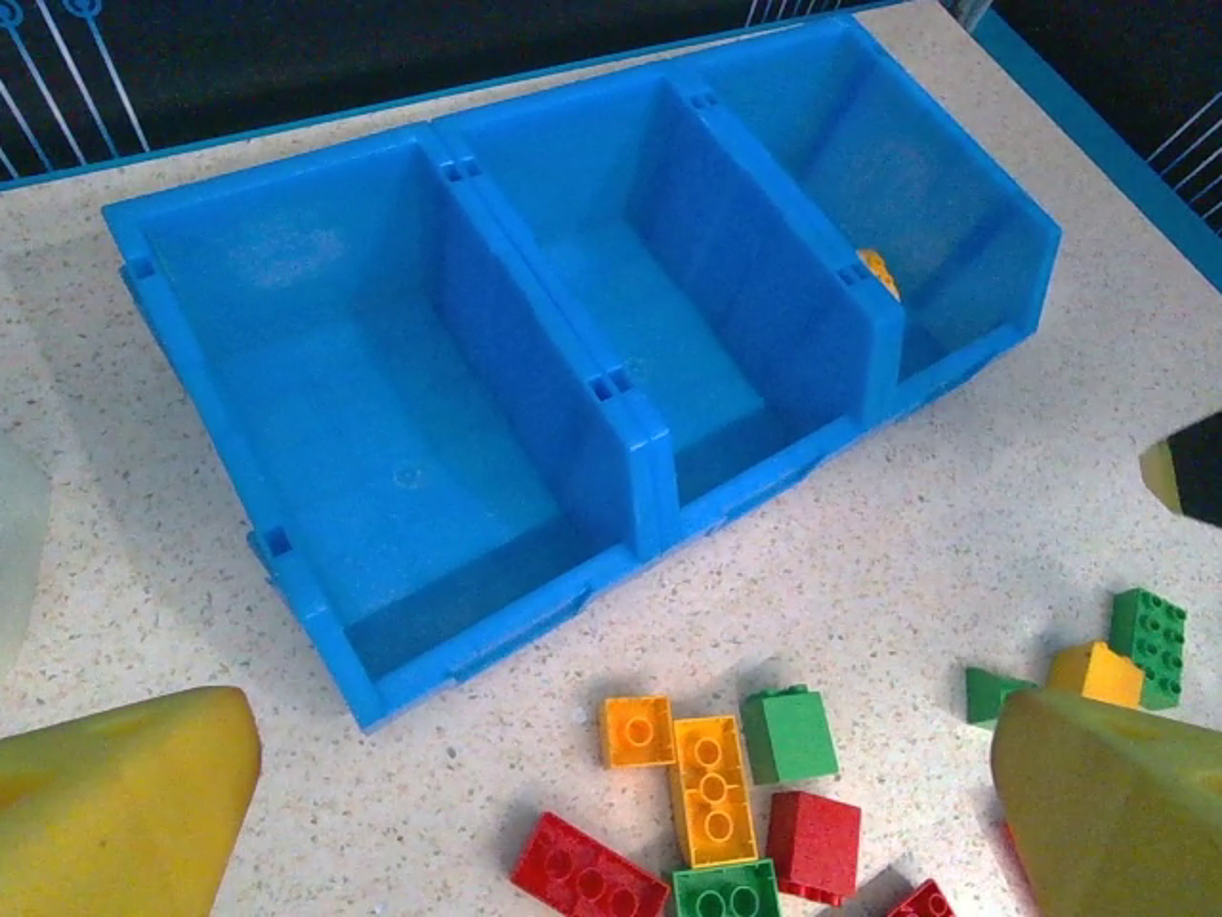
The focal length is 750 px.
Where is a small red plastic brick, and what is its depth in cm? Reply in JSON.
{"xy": [812, 830], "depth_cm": 33.7}
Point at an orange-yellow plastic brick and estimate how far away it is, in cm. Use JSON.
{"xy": [711, 797], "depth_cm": 35.0}
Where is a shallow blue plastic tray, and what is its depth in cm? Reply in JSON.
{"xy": [493, 352], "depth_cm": 40.0}
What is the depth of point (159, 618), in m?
0.349
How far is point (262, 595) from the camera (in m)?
0.363
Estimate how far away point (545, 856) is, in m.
0.322
